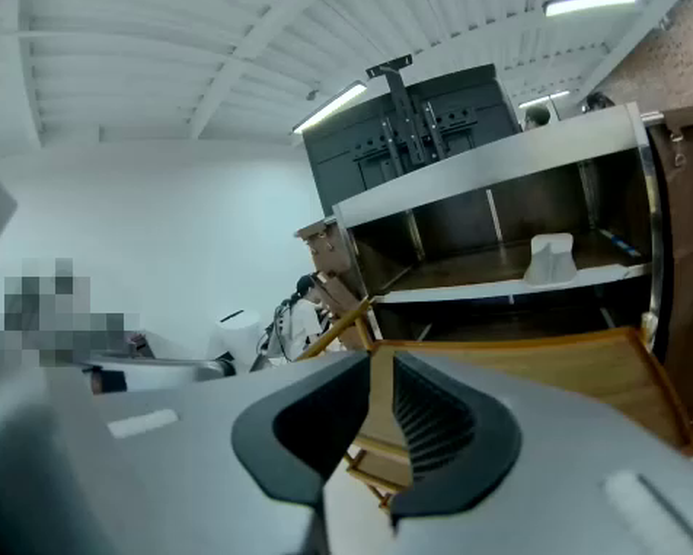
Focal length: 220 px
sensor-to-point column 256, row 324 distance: 221.3 cm
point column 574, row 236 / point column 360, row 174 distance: 104.0 cm
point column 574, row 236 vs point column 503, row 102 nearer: Point column 574, row 236
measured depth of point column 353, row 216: 59.6 cm
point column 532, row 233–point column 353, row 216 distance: 66.6 cm
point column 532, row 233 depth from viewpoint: 62.9 cm
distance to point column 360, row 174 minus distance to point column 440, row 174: 73.4 cm
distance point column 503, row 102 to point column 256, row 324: 265.0 cm
